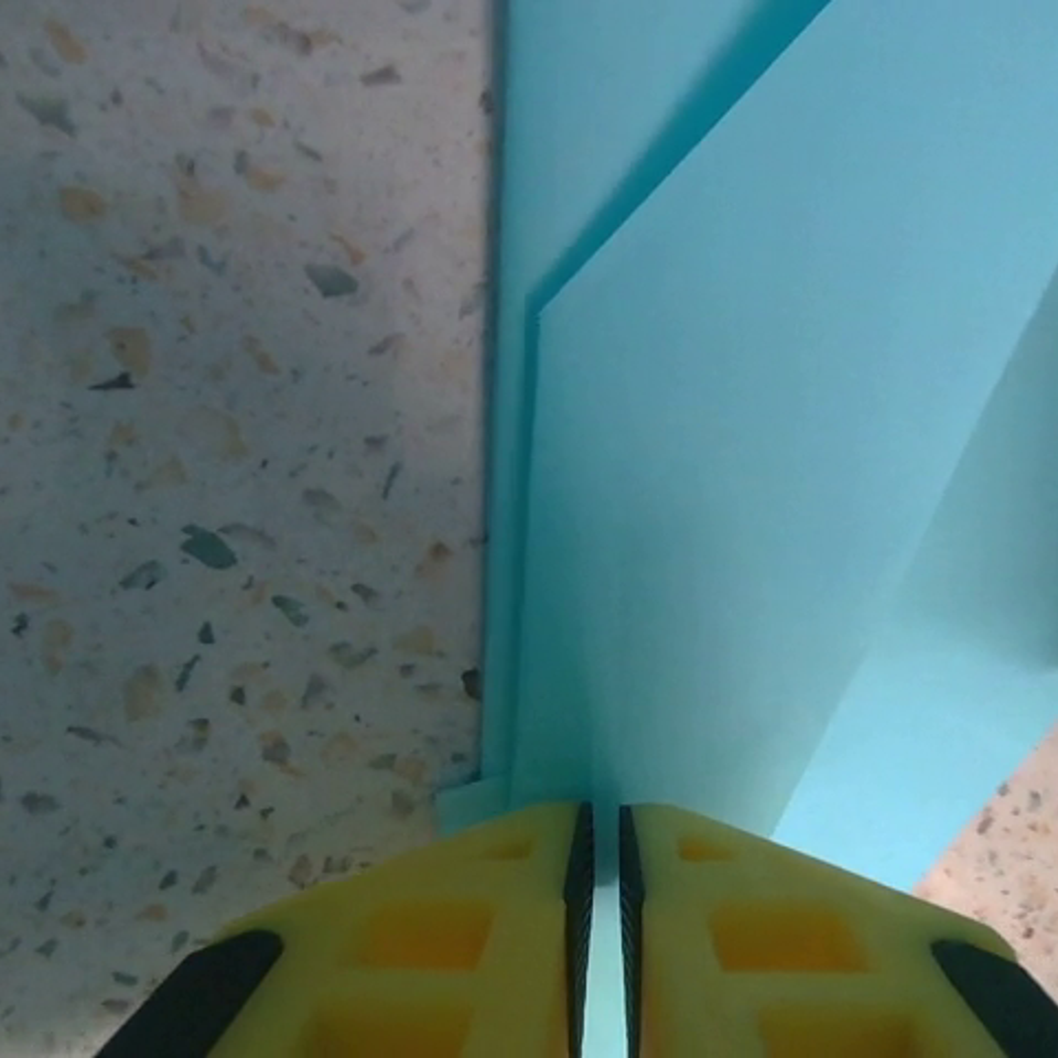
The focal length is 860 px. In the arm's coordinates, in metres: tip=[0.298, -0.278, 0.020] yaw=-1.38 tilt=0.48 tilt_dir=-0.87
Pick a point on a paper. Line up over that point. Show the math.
Paper: pixel (838, 397)
Going straight down, the gripper lands at: (586, 815)
Error right in the image ≈ 0.032 m
Error up in the image ≈ 0.047 m
Image right, in the arm's axes = (cos(yaw), sin(yaw)) = (cos(-1.38), sin(-1.38)) = (0.190, -0.982)
Image up, in the arm's axes = (-sin(yaw), cos(yaw)) = (0.982, 0.190)
Move = error right × image right + error up × image up = 0.032 × (0.190, -0.982) + 0.047 × (0.982, 0.190) = (0.052, -0.022) m
Target = tip + move = (0.298, -0.278) + (0.052, -0.022) = (0.350, -0.300) m
Length of the move = √(0.052² + (-0.022)²) = 0.056 m
Already lined up (within 0.02 m)? 0.056 ≥ 0.02, so no
